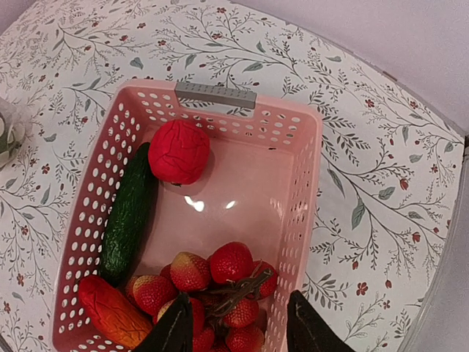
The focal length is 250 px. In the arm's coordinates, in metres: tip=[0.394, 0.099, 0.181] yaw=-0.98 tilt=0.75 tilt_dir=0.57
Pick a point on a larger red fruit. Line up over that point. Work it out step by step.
Larger red fruit: at (231, 264)
Going straight down, the gripper lands at: (236, 281)
Gap right in the image ≈ -0.003 m
Gap up in the image ≈ 0.012 m
Image right, in the arm's axes = (cos(yaw), sin(yaw)) = (cos(-0.98), sin(-0.98)) = (0.557, -0.830)
Image up, in the arm's axes = (-sin(yaw), cos(yaw)) = (0.830, 0.557)
Move = gap right × image right + gap up × image up = -0.003 × (0.557, -0.830) + 0.012 × (0.830, 0.557) = (0.008, 0.009) m
New position = tip + move = (0.394, 0.099) + (0.008, 0.009) = (0.402, 0.108) m
Distance to move = √(0.008² + 0.009²) = 0.012 m
Lined up before moving (within 0.02 m)? 0.012 < 0.02, so yes
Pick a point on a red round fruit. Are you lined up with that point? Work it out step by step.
Red round fruit: at (179, 147)
Going straight down, the gripper lands at: (236, 281)
Gap right in the image ≈ -0.050 m
Gap up in the image ≈ 0.118 m
Image right, in the arm's axes = (cos(yaw), sin(yaw)) = (cos(-0.98), sin(-0.98)) = (0.557, -0.830)
Image up, in the arm's axes = (-sin(yaw), cos(yaw)) = (0.830, 0.557)
Move = gap right × image right + gap up × image up = -0.050 × (0.557, -0.830) + 0.118 × (0.830, 0.557) = (0.070, 0.107) m
New position = tip + move = (0.394, 0.099) + (0.070, 0.107) = (0.464, 0.206) m
Distance to move = √(0.070² + 0.107²) = 0.128 m
Lined up (within 0.02 m)? 0.128 ≥ 0.02, so no
